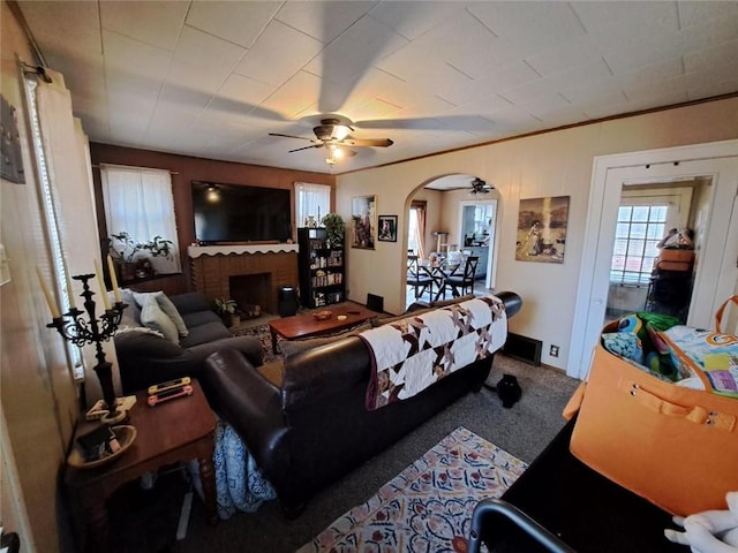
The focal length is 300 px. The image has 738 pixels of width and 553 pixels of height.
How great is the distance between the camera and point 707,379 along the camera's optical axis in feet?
2.16

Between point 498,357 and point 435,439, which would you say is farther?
point 498,357

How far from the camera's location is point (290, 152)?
3959mm

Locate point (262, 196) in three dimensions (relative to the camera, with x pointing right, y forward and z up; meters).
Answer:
(-1.69, 4.71, 1.27)

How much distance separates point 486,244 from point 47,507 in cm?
830

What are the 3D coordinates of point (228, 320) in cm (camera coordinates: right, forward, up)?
(-202, 429, -64)

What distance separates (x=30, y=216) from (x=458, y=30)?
6.83ft

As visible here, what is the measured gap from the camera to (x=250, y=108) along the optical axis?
8.16 ft

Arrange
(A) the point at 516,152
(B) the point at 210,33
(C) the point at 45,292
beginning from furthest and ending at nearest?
(A) the point at 516,152 → (B) the point at 210,33 → (C) the point at 45,292

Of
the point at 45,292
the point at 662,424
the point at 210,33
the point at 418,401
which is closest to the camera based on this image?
the point at 662,424

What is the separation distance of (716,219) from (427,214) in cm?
587

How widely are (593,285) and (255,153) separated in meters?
4.26

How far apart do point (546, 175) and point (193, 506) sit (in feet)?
12.5

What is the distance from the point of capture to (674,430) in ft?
2.18

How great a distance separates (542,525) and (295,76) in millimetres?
2415

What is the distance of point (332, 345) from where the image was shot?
142 centimetres

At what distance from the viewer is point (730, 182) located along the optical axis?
214 cm

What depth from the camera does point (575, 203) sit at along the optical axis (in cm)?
284

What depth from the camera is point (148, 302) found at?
8.42 feet

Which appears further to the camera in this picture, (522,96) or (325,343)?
(522,96)

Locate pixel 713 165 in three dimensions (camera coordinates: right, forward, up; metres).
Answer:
(2.53, 2.19, 0.82)

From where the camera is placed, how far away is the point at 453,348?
1.94 metres

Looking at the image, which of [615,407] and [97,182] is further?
[97,182]
